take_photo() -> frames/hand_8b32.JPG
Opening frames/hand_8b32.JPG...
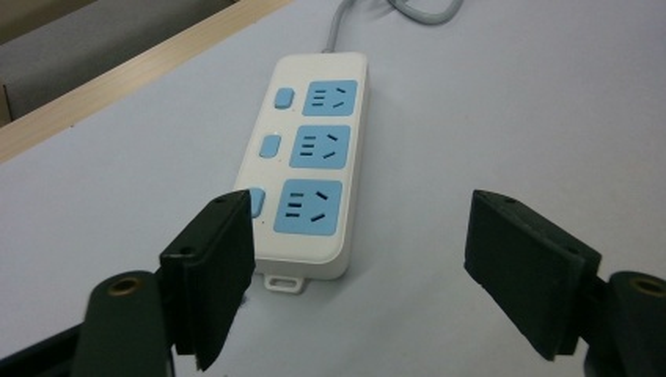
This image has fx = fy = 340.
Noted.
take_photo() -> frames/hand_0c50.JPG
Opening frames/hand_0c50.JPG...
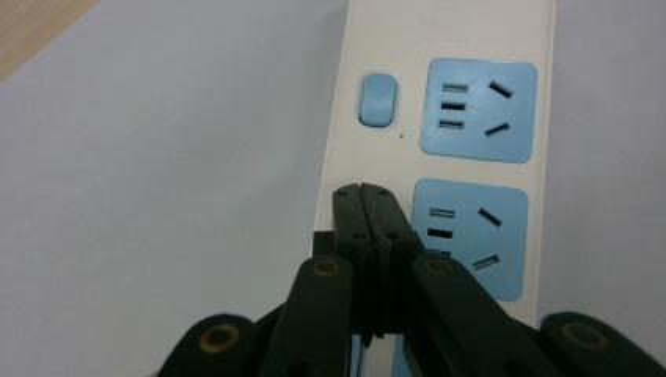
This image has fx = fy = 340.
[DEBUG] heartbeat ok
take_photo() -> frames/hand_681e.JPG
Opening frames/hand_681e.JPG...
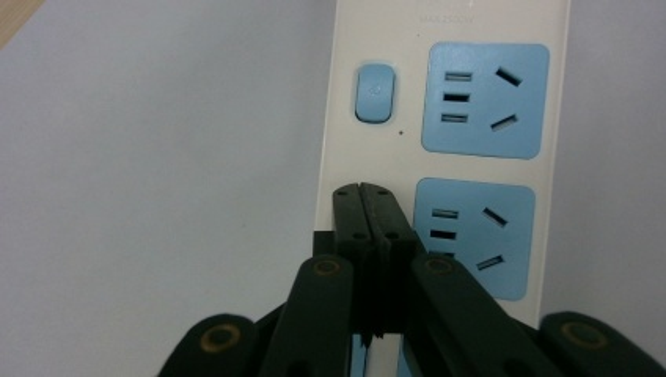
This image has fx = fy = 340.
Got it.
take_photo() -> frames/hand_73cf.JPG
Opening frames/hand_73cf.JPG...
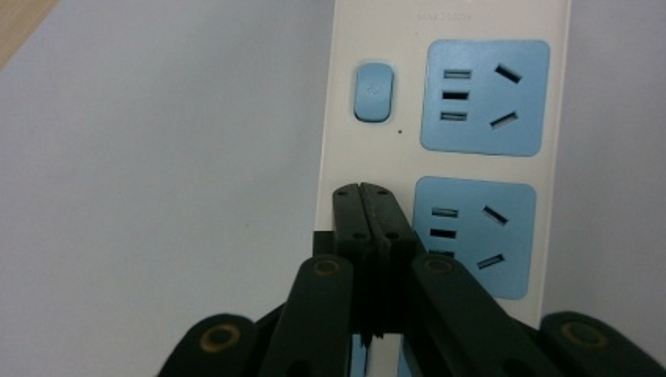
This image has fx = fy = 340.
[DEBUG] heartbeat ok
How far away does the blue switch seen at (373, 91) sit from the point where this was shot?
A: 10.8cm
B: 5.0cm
A
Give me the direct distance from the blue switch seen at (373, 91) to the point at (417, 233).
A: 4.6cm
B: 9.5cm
A
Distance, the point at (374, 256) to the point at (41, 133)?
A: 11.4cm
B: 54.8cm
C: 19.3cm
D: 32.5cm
C
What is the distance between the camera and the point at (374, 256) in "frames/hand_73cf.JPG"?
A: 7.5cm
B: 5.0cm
A
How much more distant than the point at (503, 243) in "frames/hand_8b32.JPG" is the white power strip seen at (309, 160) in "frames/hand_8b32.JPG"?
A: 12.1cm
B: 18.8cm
A
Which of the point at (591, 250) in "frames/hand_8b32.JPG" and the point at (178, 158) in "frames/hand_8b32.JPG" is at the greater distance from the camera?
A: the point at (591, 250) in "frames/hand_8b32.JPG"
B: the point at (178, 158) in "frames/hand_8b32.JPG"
B
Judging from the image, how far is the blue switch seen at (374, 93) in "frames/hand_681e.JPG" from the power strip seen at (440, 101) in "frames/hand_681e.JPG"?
2.0cm
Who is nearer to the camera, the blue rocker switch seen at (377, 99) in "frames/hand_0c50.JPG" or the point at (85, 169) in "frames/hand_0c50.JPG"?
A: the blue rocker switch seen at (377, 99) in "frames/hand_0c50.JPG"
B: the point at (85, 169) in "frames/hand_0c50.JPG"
A
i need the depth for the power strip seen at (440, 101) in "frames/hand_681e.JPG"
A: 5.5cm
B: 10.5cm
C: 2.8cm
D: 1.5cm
B
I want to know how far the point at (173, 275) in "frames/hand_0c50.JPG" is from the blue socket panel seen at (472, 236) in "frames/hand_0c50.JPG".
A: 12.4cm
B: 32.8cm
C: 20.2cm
A
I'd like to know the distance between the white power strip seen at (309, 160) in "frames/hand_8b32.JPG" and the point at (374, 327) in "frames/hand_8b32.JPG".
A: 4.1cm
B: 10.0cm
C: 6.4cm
B
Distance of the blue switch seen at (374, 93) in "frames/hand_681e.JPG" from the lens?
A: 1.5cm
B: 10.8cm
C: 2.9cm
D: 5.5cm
B
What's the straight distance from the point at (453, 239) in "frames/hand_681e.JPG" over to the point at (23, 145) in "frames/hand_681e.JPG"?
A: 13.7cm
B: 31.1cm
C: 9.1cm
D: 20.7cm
D
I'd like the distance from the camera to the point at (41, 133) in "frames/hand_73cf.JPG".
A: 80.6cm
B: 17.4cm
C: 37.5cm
B
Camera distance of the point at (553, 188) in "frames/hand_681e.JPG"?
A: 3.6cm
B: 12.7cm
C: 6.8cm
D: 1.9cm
B
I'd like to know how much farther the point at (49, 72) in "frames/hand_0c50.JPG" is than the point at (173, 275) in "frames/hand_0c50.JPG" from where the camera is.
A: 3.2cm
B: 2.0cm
A
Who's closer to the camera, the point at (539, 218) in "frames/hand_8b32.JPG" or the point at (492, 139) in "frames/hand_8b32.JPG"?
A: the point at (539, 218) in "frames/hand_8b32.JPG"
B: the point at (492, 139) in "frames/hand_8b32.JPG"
A
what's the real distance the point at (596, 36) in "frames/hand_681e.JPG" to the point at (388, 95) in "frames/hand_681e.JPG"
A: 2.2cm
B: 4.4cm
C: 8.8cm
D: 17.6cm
C
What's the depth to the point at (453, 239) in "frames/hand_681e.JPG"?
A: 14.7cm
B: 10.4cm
B
